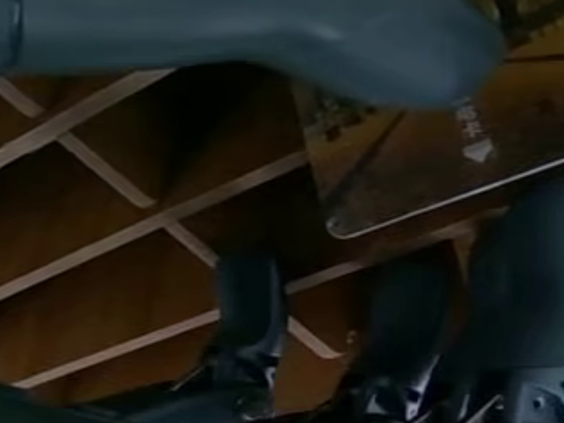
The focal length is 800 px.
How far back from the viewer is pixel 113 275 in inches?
9.07

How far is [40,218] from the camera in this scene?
0.697ft

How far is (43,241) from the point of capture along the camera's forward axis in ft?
0.678

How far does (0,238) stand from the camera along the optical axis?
0.220 meters

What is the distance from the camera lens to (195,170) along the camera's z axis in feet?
0.579

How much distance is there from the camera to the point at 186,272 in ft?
0.701

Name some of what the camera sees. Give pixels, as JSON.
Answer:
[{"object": "card", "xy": [495, 65]}]
